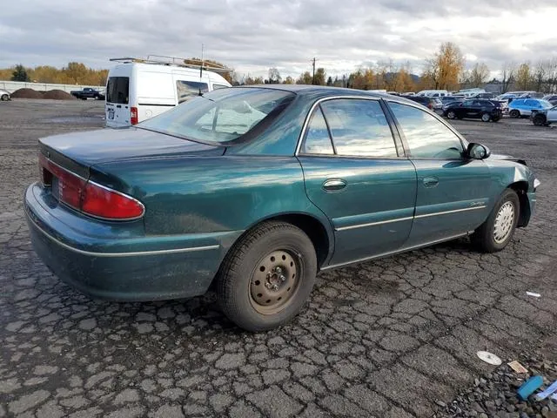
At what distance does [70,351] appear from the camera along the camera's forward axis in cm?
276

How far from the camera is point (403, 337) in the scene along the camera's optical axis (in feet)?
10.2

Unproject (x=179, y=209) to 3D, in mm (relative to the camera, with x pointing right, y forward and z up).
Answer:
(-543, 2549, -2)

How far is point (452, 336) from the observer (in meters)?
3.16

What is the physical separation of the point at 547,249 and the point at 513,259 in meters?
0.65

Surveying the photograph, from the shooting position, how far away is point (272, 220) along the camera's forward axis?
297 centimetres

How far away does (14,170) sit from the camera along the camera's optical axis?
8344 mm

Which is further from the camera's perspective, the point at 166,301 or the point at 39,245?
the point at 166,301

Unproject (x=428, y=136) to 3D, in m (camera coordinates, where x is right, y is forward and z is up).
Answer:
(1.31, 4.06, 0.64)

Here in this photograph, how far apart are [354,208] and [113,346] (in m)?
1.83

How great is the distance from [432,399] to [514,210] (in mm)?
3226

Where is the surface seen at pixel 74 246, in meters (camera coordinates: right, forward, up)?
(-1.10, 2.50, -0.20)

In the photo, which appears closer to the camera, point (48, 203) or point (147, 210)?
point (147, 210)

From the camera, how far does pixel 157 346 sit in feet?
9.44

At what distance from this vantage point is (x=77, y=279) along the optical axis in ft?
8.39

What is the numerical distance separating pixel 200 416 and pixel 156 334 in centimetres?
86

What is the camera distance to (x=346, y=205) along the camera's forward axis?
128 inches

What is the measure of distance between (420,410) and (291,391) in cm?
68

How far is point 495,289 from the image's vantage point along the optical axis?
13.1 ft

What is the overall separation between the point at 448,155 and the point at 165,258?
278cm

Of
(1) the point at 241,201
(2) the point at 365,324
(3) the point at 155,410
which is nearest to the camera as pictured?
(3) the point at 155,410

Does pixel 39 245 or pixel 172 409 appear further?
pixel 39 245

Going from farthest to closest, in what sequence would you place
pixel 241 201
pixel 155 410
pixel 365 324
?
pixel 365 324 > pixel 241 201 > pixel 155 410
